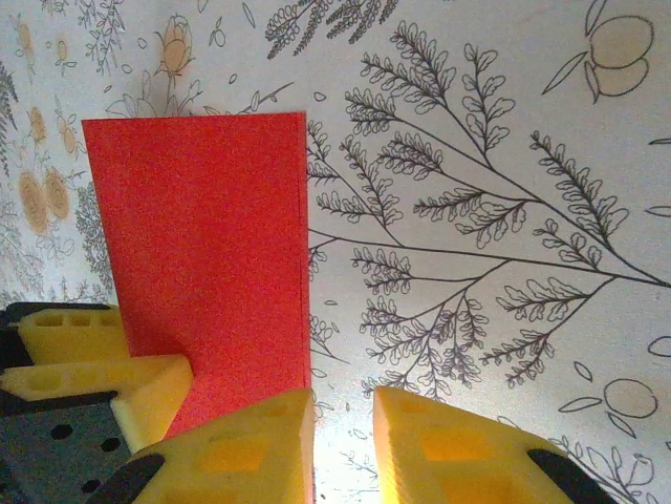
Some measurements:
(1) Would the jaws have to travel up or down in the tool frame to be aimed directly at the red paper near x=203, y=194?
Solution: up
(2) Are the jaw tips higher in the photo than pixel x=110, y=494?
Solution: yes
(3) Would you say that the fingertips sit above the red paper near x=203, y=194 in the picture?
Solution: no
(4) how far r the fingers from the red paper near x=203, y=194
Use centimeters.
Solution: 8.5 centimeters
